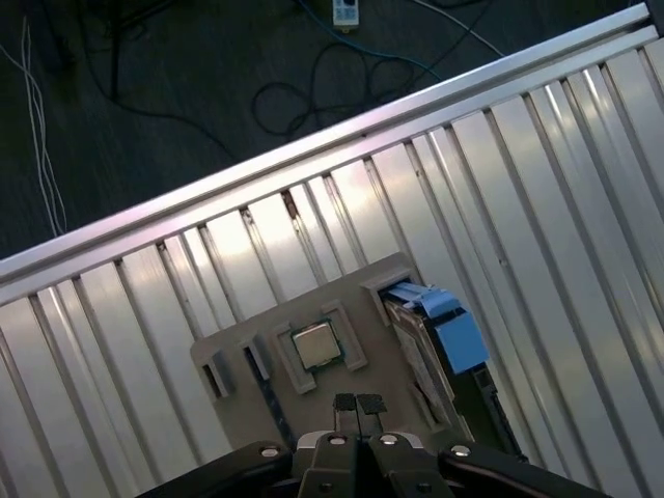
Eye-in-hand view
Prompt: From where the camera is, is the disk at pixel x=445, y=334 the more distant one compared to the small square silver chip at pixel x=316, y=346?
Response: No

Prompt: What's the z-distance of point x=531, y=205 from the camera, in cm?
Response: That's 37.6cm.

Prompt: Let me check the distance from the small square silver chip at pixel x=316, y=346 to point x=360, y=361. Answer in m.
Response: My estimate is 0.039m.

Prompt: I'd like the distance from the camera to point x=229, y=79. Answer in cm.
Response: Around 120.0cm.

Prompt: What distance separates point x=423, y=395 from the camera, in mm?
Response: Estimated at 326mm.

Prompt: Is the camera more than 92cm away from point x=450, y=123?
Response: No

